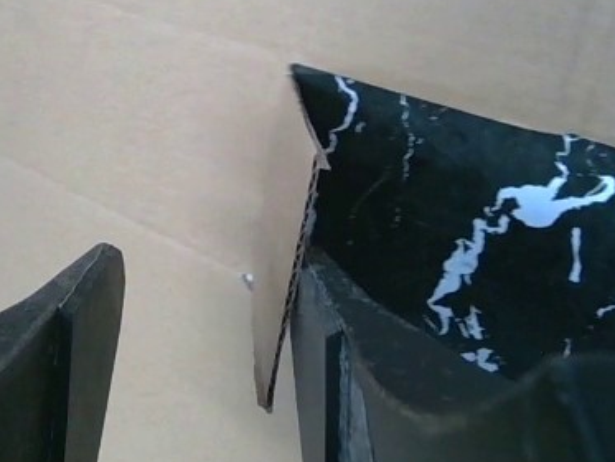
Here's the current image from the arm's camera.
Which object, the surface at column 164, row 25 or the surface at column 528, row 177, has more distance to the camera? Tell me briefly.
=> The surface at column 164, row 25, I'd say.
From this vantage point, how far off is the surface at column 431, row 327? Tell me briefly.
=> 6.7 in.
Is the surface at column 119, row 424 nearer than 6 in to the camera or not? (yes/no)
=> no
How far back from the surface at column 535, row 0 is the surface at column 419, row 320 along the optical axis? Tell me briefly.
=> About 1.3 in further away.
